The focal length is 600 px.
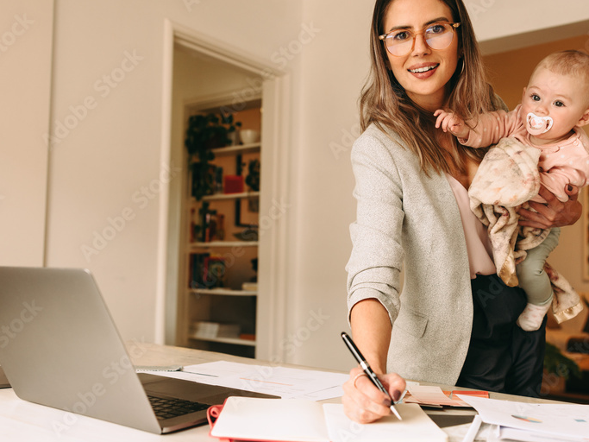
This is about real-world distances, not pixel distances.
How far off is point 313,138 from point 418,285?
9.88ft

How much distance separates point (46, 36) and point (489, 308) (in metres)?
2.36

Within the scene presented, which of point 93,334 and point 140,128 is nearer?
point 93,334

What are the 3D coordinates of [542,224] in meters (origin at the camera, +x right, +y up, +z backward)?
(0.59, -0.01, -1.38)

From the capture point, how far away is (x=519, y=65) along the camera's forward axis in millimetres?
5316

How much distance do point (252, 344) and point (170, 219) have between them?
1.47 meters

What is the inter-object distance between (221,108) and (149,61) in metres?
2.01

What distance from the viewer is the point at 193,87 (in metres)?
5.31

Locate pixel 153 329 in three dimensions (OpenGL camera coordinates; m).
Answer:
(-0.77, -0.59, -3.24)

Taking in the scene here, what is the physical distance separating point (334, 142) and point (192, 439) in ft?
11.3

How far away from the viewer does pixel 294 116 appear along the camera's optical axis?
4.28 metres

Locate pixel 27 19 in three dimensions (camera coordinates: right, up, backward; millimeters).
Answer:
(-1171, 882, -2705)

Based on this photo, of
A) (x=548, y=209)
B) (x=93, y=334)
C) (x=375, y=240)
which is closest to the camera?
(x=93, y=334)

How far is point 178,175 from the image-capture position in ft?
18.0

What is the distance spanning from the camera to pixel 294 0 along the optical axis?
4311 mm

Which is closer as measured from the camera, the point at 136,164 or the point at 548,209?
the point at 548,209

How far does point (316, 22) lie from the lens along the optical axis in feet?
14.2

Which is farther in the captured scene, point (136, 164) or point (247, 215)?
point (247, 215)

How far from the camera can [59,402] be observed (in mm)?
931

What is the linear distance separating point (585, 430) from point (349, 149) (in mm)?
3355

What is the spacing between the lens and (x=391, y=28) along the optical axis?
1.37 meters

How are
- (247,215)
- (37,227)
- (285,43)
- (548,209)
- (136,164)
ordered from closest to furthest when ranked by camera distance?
(548,209) < (37,227) < (136,164) < (285,43) < (247,215)

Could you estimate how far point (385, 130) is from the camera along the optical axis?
4.40 ft
